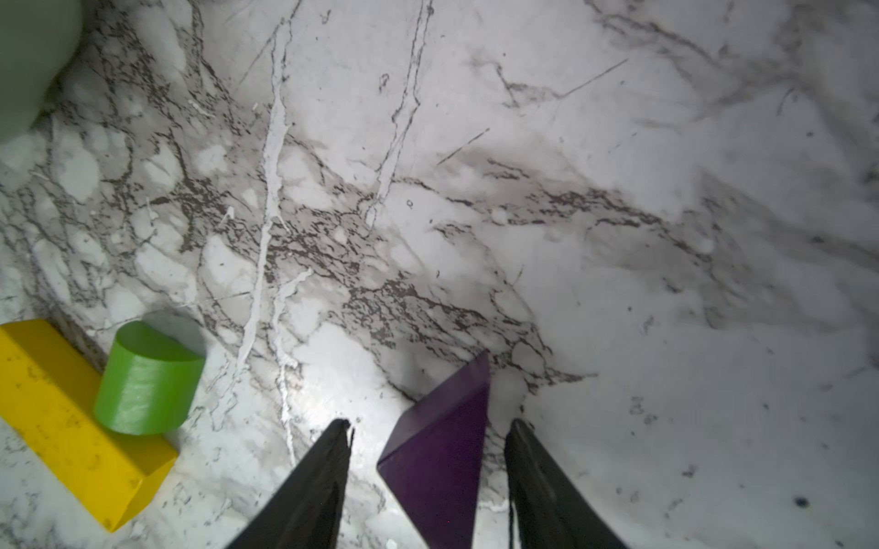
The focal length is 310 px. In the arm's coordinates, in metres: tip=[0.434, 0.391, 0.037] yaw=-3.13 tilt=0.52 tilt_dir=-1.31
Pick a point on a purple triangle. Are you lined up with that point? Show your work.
Purple triangle: at (431, 454)
Spot straight below the gripper: (431, 442)
Gap right in the picture ~ 0.002 m
Gap up in the picture ~ 0.004 m
Picture right, in the arm's axes = (cos(yaw), sin(yaw)) = (cos(-3.13), sin(-3.13)) = (-1.000, -0.012)
Picture up, in the arm's axes = (-sin(yaw), cos(yaw)) = (0.012, -1.000)
Move = gap right * picture right + gap up * picture up = 0.002 * (-1.000, -0.012) + 0.004 * (0.012, -1.000) = (-0.002, -0.004) m
Goal = tip + move = (0.434, 0.391) + (-0.002, -0.004) = (0.432, 0.387) m
Length of the move = sqrt((-0.002)**2 + (-0.004)**2) = 0.004 m
Lined up (within 0.02 m)? 0.004 < 0.02, so yes
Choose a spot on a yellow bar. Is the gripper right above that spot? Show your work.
Yellow bar: at (114, 467)
Spot straight below the gripper: (431, 442)
Gap right in the picture ~ -0.124 m
Gap up in the picture ~ -0.023 m
Picture right, in the arm's axes = (cos(yaw), sin(yaw)) = (cos(-3.13), sin(-3.13)) = (-1.000, -0.012)
Picture up, in the arm's axes = (-sin(yaw), cos(yaw)) = (0.012, -1.000)
Move = gap right * picture right + gap up * picture up = -0.124 * (-1.000, -0.012) + (-0.023) * (0.012, -1.000) = (0.124, 0.024) m
Goal = tip + move = (0.434, 0.391) + (0.124, 0.024) = (0.558, 0.415) m
Length of the move = sqrt(0.124**2 + 0.024**2) = 0.126 m
Lined up (within 0.02 m)? 0.126 >= 0.02, so no
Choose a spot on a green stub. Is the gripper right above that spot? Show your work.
Green stub: at (154, 370)
Spot straight below the gripper: (431, 442)
Gap right in the picture ~ -0.107 m
Gap up in the picture ~ 0.013 m
Picture right, in the arm's axes = (cos(yaw), sin(yaw)) = (cos(-3.13), sin(-3.13)) = (-1.000, -0.012)
Picture up, in the arm's axes = (-sin(yaw), cos(yaw)) = (0.012, -1.000)
Move = gap right * picture right + gap up * picture up = -0.107 * (-1.000, -0.012) + 0.013 * (0.012, -1.000) = (0.107, -0.012) m
Goal = tip + move = (0.434, 0.391) + (0.107, -0.012) = (0.541, 0.379) m
Length of the move = sqrt(0.107**2 + (-0.012)**2) = 0.108 m
Lined up (within 0.02 m)? 0.108 >= 0.02, so no
